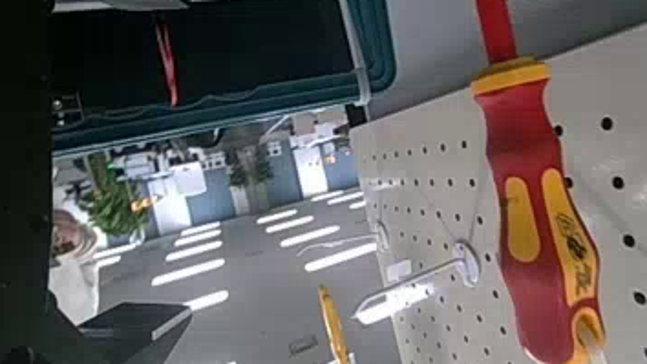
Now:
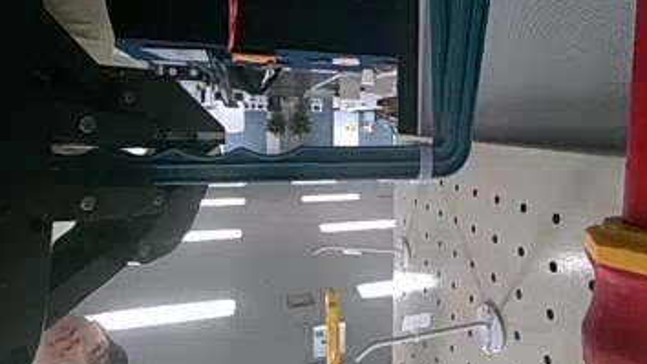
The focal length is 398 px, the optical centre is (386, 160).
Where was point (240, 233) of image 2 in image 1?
[226, 294]
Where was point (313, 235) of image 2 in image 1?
[301, 275]
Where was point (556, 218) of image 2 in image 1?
hidden
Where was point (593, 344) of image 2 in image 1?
[491, 156]
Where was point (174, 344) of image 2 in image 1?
out of view
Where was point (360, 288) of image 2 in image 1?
[361, 315]
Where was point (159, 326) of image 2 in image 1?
out of view
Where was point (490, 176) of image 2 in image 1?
[432, 130]
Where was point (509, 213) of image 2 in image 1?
[454, 154]
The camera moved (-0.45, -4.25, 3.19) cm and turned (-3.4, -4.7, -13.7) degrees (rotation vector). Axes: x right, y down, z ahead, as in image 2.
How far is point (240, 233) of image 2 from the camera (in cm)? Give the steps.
Same point in image 1: (226, 294)
Lens distortion: small
Corrected for the turn = (226, 294) rotated by (3.4, 4.7, 13.7) degrees = (242, 229)
Shift in y = 229 - 233 = -4 px, too small to triangulate
Estimated depth: about 421.8 cm
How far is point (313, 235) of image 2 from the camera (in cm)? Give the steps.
Same point in image 1: (301, 275)
Lens distortion: small
Corrected for the turn = (301, 275) rotated by (3.4, 4.7, 13.7) degrees = (314, 230)
Shift in y = 230 - 235 = -5 px, too small to triangulate
Estimated depth: about 433.6 cm
